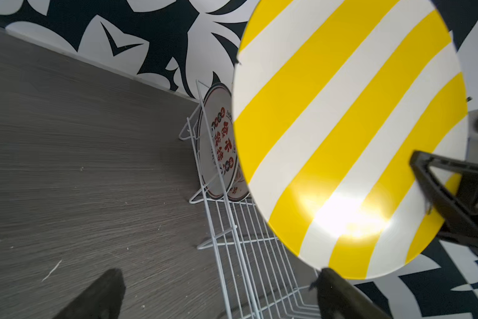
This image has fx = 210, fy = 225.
How far is the red printed faces at 218,144 from my fingertips? Tell me briefly. roughly 32.3 cm
